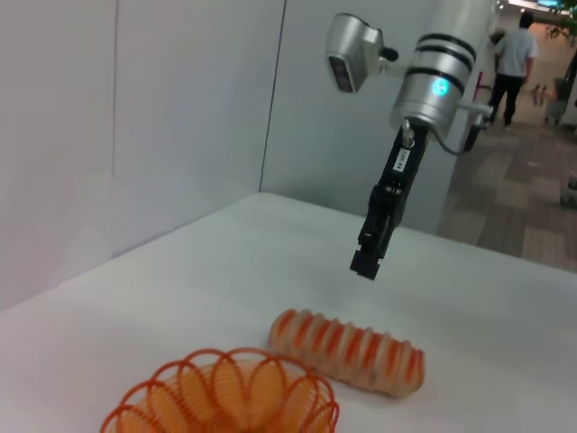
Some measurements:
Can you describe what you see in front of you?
I see a white table with an orange basket that has a looped rim and, beside it, a tan, sausage-shaped item with red-orange stripes. A robot arm with a black gripper reaches down from above. A pale wall stands behind the table, and a person in a white top is in the background on the right.
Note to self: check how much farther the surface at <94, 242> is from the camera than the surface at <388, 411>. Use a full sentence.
The depth offset of the surface at <94, 242> relative to the surface at <388, 411> is 0.153 m.
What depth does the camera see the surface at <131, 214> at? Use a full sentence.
From the lens, the surface at <131, 214> is about 0.648 m away.
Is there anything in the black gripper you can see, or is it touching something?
No, the gripper is empty and isn't touching anything.
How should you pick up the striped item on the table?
Gently, across its middle, without squeezing hard.
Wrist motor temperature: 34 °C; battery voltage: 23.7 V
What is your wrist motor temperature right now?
34 °C
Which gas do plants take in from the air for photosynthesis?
Carbon dioxide
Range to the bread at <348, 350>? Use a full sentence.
From where the picture was taken, the bread at <348, 350> is about 0.472 m away.
